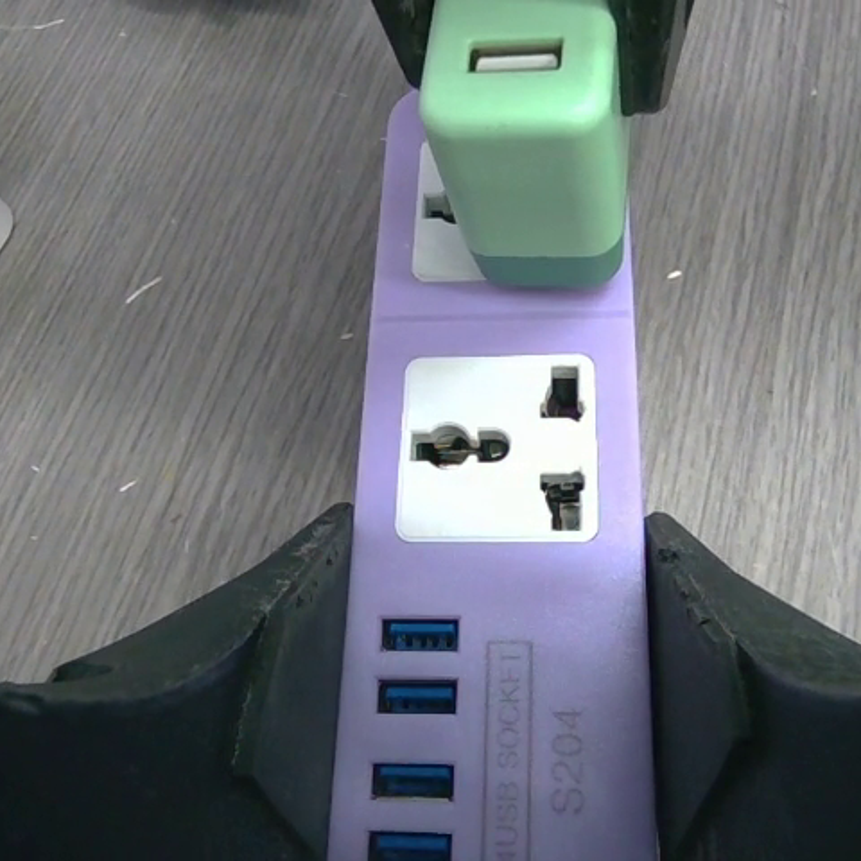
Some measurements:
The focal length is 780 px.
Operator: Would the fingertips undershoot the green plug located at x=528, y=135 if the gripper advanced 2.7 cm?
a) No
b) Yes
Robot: a) No
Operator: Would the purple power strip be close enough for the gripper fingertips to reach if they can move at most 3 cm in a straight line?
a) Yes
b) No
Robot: b) No
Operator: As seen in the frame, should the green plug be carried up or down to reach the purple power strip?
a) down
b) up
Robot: a) down
